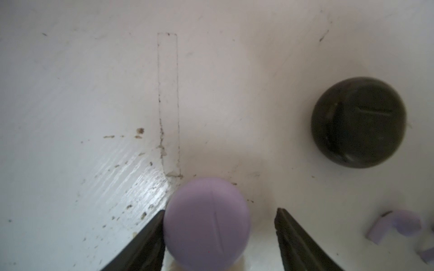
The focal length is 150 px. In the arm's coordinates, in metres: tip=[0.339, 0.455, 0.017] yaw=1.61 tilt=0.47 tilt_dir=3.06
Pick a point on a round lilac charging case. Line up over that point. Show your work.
Round lilac charging case: at (207, 222)
Where the gripper would land: (220, 218)
Error right in the image ≈ -0.008 m
Error up in the image ≈ 0.005 m, after correcting for the viewing angle (in raw pixels, the point is below the landing spot)
Image right, in the arm's axes = (cos(yaw), sin(yaw)) = (cos(1.61), sin(1.61)) = (-0.039, 0.999)
Image up, in the arm's axes = (-sin(yaw), cos(yaw)) = (-0.999, -0.039)
Move = error right * image right + error up * image up = -0.008 * (-0.039, 0.999) + 0.005 * (-0.999, -0.039) = (-0.005, -0.008) m
New position = tip + move = (0.339, 0.455) + (-0.005, -0.008) = (0.334, 0.447) m
Distance to move = sqrt((-0.005)^2 + (-0.008)^2) = 0.009 m
Already lined up (within 0.02 m)? 0.009 < 0.02, so yes
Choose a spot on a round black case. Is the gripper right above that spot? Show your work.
Round black case: at (358, 121)
Where the gripper would land: (220, 218)
Error right in the image ≈ 0.074 m
Error up in the image ≈ 0.055 m
Image right, in the arm's axes = (cos(yaw), sin(yaw)) = (cos(1.61), sin(1.61)) = (-0.039, 0.999)
Image up, in the arm's axes = (-sin(yaw), cos(yaw)) = (-0.999, -0.039)
Move = error right * image right + error up * image up = 0.074 * (-0.039, 0.999) + 0.055 * (-0.999, -0.039) = (-0.058, 0.072) m
New position = tip + move = (0.339, 0.455) + (-0.058, 0.072) = (0.281, 0.527) m
Distance to move = sqrt((-0.058)^2 + 0.072^2) = 0.092 m
Lined up (within 0.02 m)? 0.092 >= 0.02, so no
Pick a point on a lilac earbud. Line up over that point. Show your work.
Lilac earbud: at (394, 225)
Where the gripper would land: (220, 218)
Error right in the image ≈ 0.117 m
Error up in the image ≈ -0.010 m
Image right, in the arm's axes = (cos(yaw), sin(yaw)) = (cos(1.61), sin(1.61)) = (-0.039, 0.999)
Image up, in the arm's axes = (-sin(yaw), cos(yaw)) = (-0.999, -0.039)
Move = error right * image right + error up * image up = 0.117 * (-0.039, 0.999) + (-0.010) * (-0.999, -0.039) = (0.005, 0.117) m
New position = tip + move = (0.339, 0.455) + (0.005, 0.117) = (0.344, 0.572) m
Distance to move = sqrt(0.005^2 + 0.117^2) = 0.117 m
Already lined up (within 0.02 m)? 0.117 >= 0.02, so no
